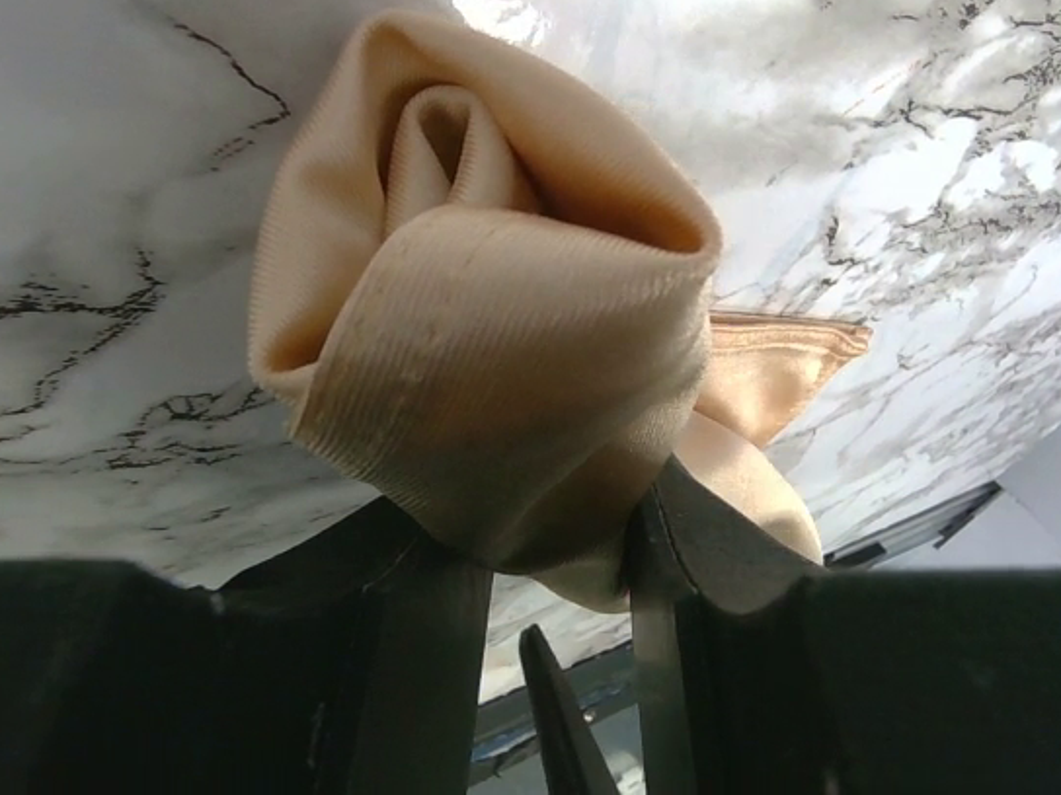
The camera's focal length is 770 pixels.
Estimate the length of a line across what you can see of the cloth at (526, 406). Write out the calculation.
Real span ≈ 5.3 cm
Opposite edges: (451, 546), (662, 153)
Apparent span = √((662 - 451)² + (546 - 153)²) = 446 px
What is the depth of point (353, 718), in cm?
6.1
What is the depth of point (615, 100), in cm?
10.4
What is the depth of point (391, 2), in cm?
7.8
